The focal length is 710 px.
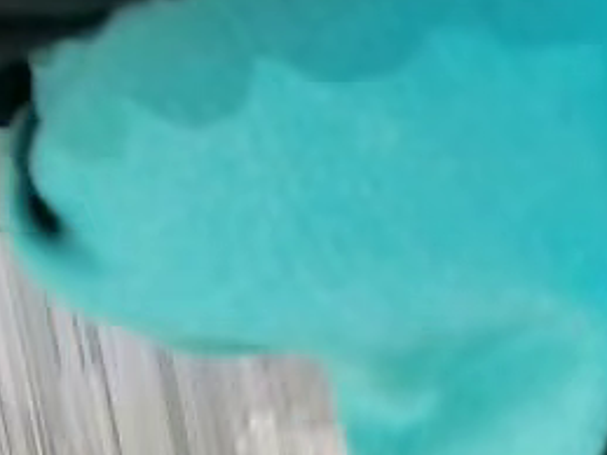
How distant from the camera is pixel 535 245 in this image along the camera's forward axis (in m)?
0.062

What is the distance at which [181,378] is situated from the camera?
1072 millimetres

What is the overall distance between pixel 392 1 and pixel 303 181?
0.69 inches

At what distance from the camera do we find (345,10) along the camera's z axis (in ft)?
0.197

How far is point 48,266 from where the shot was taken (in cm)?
7.9

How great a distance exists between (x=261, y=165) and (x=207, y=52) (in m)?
0.011

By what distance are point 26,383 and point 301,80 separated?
1.253 m

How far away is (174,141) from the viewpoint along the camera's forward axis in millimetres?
67

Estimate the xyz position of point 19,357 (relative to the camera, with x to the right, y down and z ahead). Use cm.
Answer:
(-44.6, 20.8, 120.9)

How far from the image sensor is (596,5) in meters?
0.057

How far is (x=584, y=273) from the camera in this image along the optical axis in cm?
6.2

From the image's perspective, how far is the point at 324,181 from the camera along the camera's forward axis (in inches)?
2.50

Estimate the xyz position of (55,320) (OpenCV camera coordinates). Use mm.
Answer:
(-381, 144, 1172)

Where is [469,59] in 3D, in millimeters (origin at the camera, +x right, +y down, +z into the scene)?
(14, -14, 58)

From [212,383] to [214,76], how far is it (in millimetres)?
1018

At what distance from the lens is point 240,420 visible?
3.381 ft

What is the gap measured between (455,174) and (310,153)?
0.043 ft
